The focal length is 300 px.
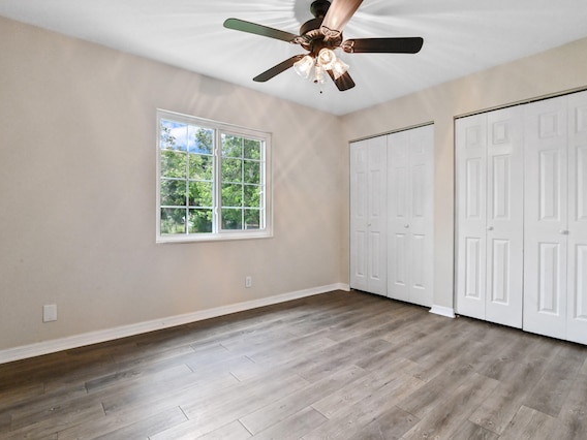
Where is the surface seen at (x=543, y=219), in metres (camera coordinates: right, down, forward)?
(2.30, -0.01, 2.78)

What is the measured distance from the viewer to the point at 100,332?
2.70 metres

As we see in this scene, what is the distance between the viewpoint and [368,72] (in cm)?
315

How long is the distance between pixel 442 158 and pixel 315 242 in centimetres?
194

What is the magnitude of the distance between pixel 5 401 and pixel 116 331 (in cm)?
95

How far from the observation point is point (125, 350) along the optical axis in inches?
98.9

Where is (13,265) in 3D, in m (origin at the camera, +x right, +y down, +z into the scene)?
(-2.13, 0.35, 2.35)

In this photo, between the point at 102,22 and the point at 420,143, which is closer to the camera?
the point at 102,22

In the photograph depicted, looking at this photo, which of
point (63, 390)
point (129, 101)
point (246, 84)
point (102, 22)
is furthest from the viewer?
point (246, 84)

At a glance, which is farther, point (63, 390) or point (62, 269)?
point (62, 269)

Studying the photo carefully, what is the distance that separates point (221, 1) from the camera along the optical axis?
6.92 feet

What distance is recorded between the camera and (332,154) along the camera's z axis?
4544 millimetres

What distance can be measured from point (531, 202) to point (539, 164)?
36 cm

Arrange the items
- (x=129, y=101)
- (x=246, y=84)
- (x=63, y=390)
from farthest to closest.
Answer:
(x=246, y=84)
(x=129, y=101)
(x=63, y=390)

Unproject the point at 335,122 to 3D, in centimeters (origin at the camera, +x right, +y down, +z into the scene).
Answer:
(64, -147, 457)

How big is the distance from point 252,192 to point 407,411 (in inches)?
108

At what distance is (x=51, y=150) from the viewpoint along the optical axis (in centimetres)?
248

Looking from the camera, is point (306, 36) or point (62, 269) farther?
point (62, 269)

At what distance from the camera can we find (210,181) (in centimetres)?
341

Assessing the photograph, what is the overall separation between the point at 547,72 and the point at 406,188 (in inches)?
66.3

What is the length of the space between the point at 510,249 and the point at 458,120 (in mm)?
1469

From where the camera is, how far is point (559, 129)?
8.79ft

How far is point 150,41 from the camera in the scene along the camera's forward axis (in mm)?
2635
